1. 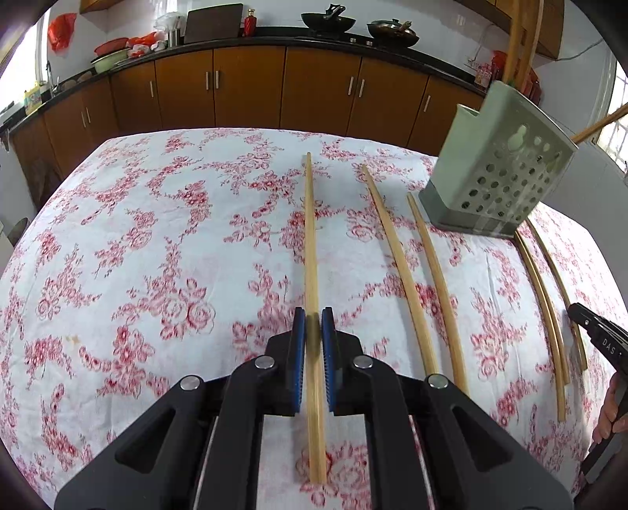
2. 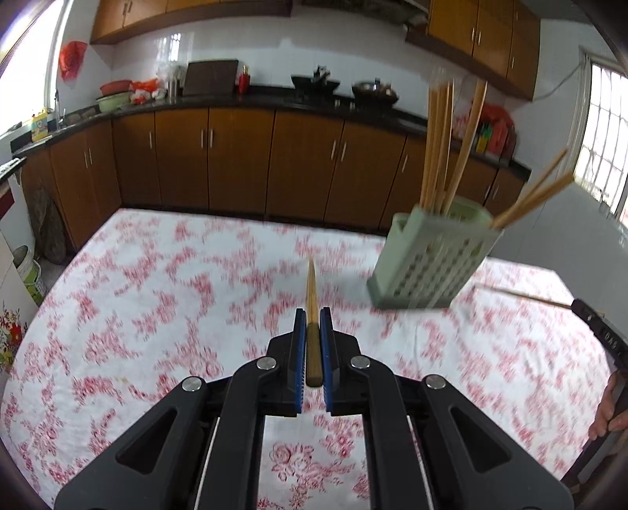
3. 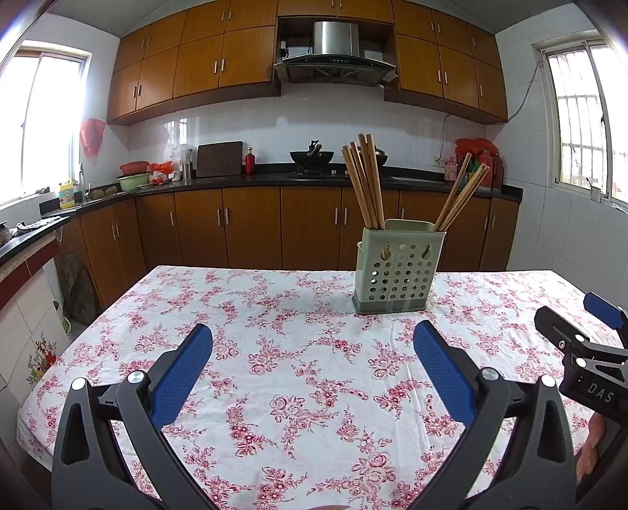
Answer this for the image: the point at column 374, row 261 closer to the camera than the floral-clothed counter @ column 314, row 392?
Nope.
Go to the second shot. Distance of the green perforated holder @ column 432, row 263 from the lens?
23.7 cm.
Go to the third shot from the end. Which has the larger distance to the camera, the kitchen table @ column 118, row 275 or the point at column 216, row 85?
The point at column 216, row 85.
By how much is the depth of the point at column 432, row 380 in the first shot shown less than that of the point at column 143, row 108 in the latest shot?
124.5 cm.
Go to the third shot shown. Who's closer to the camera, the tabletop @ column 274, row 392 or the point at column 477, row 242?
The tabletop @ column 274, row 392.
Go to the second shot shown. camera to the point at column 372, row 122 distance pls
112.3 cm.
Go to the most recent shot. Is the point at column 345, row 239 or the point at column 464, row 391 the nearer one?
The point at column 464, row 391.
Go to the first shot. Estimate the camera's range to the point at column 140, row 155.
21.4 cm.
